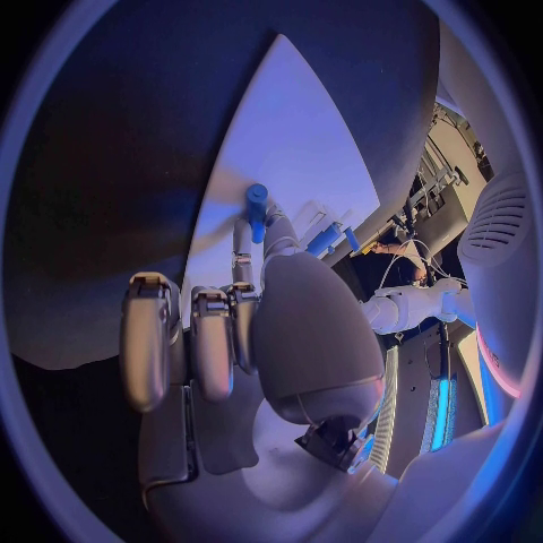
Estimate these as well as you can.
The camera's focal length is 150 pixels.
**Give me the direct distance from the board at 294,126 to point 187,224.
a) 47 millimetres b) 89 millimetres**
b

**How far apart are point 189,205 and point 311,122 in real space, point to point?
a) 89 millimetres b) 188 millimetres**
a

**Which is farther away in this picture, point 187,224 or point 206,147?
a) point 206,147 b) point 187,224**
b

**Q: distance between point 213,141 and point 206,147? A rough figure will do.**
4 millimetres.

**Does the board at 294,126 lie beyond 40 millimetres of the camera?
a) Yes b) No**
a

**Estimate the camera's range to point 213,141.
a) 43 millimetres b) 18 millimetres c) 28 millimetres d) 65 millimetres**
d

